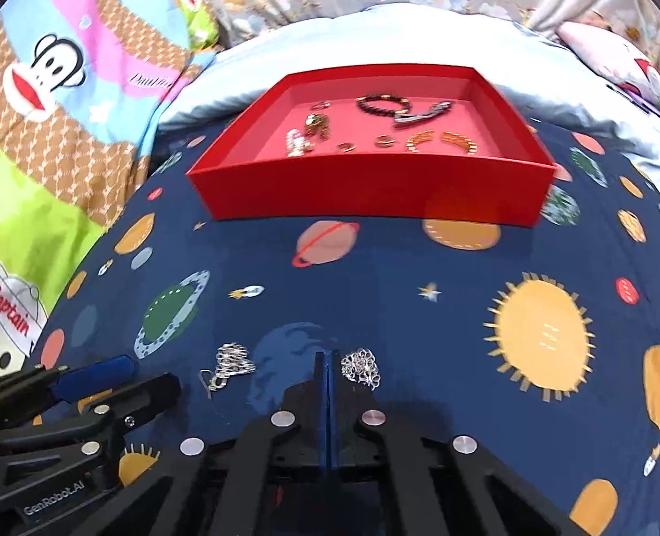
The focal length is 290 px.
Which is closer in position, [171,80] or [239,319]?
[239,319]

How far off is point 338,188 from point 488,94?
0.210m

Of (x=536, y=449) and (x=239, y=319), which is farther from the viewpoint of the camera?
(x=239, y=319)

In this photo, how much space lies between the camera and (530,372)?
109 millimetres

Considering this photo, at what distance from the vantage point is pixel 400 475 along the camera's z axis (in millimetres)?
51

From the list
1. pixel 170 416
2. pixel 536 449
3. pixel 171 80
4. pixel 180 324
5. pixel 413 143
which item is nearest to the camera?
pixel 536 449

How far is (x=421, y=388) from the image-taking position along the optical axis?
118mm

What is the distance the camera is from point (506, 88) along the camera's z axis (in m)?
0.265

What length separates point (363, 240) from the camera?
0.176m

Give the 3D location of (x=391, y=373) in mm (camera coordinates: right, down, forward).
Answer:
(29, 48, 125)

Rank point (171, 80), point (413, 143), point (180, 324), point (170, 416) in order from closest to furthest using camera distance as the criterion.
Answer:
1. point (170, 416)
2. point (180, 324)
3. point (413, 143)
4. point (171, 80)

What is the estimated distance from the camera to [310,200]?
186 millimetres

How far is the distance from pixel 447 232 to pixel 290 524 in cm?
18.0

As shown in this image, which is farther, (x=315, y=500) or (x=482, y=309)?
(x=482, y=309)

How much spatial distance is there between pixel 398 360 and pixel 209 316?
11.3 cm

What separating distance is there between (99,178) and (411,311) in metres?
0.470

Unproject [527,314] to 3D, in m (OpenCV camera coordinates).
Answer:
(0.105, 0.022, 0.127)

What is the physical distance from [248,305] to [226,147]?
14.5 centimetres

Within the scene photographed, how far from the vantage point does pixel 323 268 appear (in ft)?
0.555

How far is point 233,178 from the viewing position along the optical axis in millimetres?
180

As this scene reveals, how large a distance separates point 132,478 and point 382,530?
0.140 meters

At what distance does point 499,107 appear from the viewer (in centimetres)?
20.3

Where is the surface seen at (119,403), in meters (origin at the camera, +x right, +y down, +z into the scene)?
(-0.090, 0.056, 0.090)
